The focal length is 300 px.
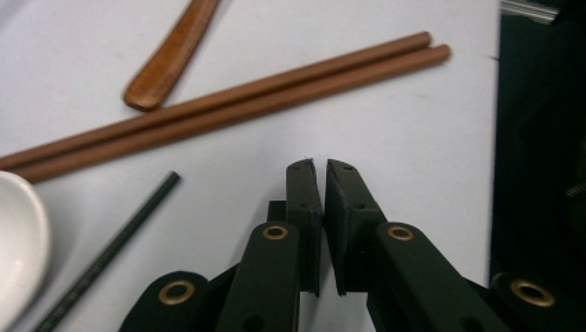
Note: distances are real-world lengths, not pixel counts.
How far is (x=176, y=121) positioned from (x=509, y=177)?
8.58 inches

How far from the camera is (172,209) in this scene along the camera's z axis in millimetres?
114

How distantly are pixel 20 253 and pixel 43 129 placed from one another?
0.192 feet

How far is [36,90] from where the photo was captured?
0.436 ft

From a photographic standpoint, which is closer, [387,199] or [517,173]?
[387,199]

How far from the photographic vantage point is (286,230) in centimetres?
7.1

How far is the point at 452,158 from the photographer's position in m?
0.125

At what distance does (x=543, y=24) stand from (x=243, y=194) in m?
0.326

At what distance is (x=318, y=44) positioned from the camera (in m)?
0.146

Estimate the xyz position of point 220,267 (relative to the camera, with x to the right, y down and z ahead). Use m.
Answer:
(-0.026, 0.036, 0.106)

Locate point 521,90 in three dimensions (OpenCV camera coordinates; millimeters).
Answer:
(182, -60, 237)

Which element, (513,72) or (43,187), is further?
(513,72)

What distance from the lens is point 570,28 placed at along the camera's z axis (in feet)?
0.839

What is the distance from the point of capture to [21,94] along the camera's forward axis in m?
0.132

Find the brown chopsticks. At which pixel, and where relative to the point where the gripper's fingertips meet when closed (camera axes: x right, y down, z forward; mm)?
(228,104), offset (-37, -33, 13)

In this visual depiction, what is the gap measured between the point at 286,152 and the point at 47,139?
0.100 metres

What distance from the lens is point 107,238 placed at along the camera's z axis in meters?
0.109

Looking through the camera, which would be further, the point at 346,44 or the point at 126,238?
the point at 346,44
